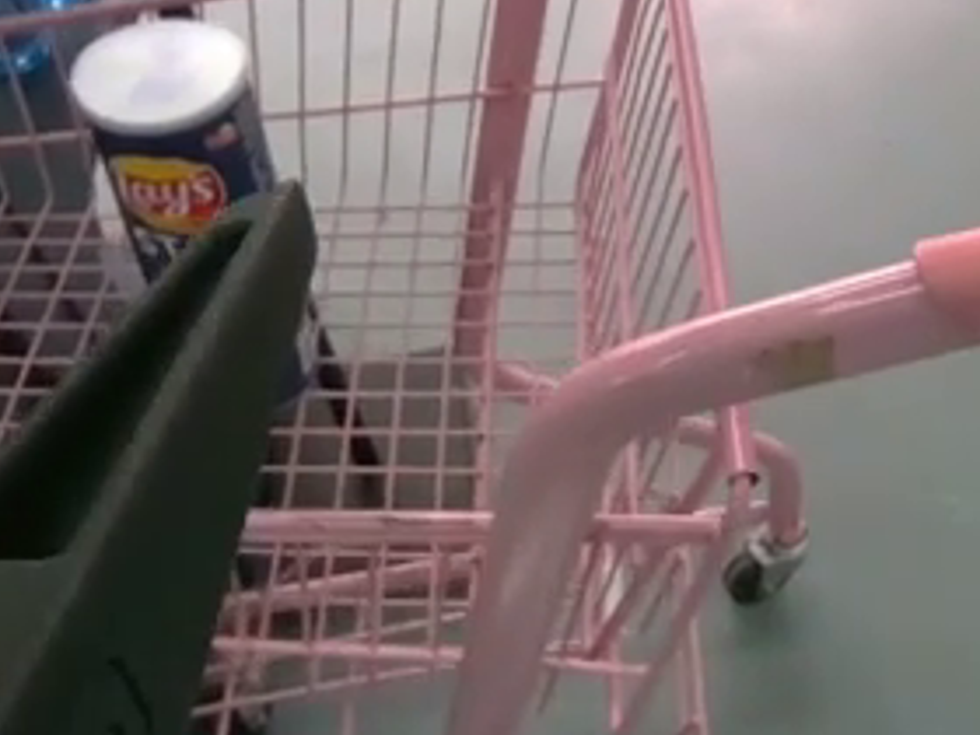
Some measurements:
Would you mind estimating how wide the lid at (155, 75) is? 66 mm.
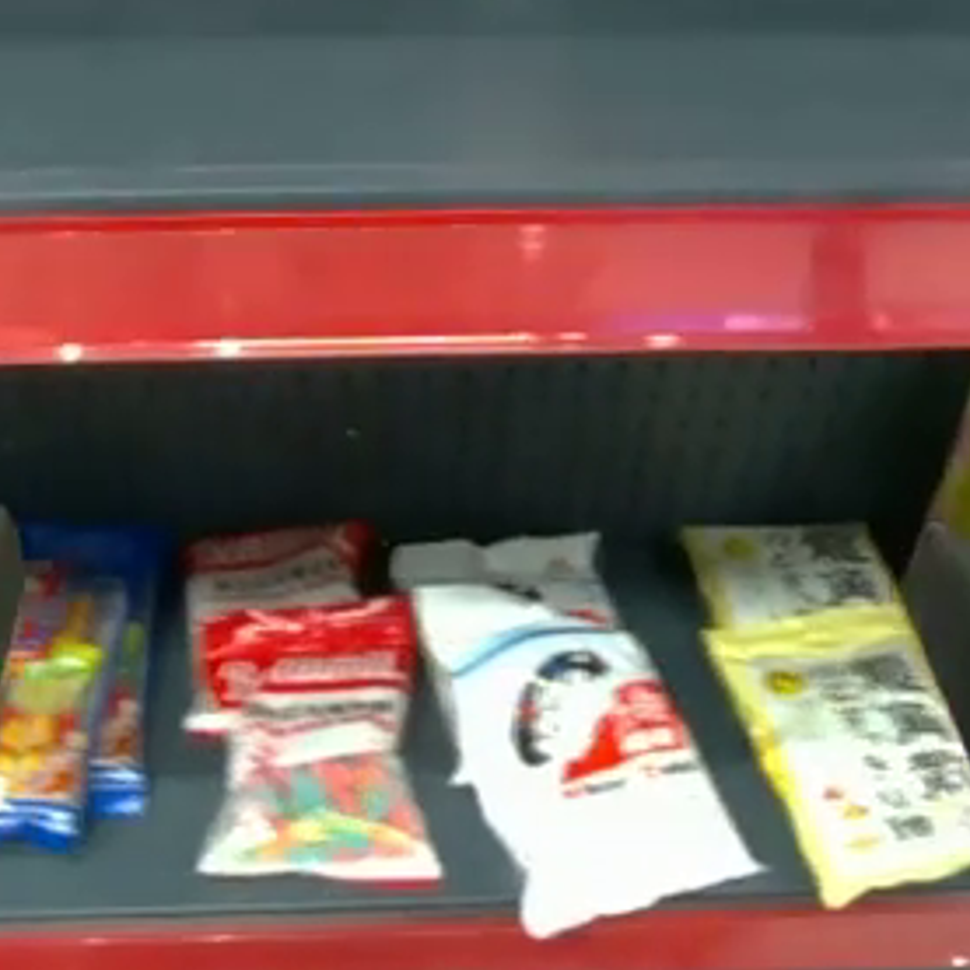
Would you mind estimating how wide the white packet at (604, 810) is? 113 mm.
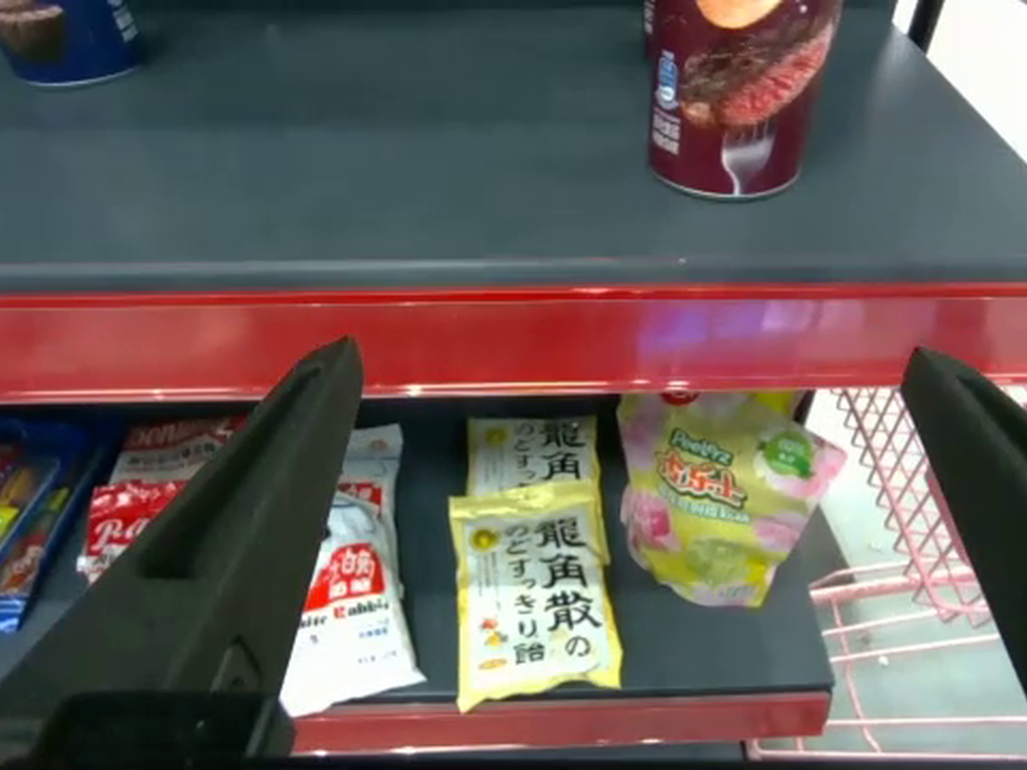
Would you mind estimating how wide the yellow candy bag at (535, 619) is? 117 mm.
